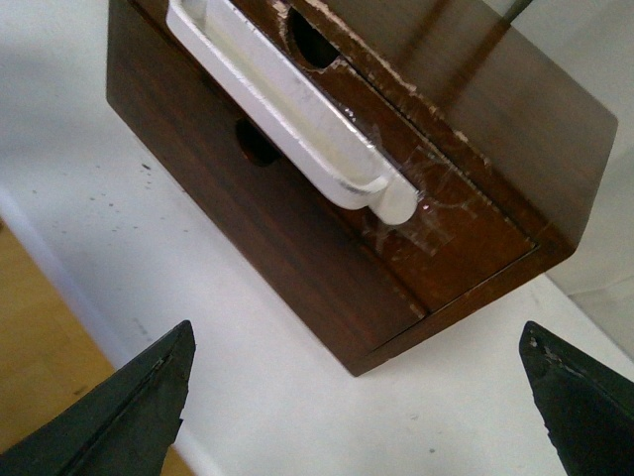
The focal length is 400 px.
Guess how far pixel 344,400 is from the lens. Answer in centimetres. About 32.2 cm.
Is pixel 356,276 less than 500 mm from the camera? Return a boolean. True
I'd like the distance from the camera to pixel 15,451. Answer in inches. Maybe 2.5 in.
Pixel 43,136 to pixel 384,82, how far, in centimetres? About 30.1 cm, straight-line.
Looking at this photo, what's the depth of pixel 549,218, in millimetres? Looks like 181 mm.
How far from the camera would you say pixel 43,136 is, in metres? It's about 0.334 m away.
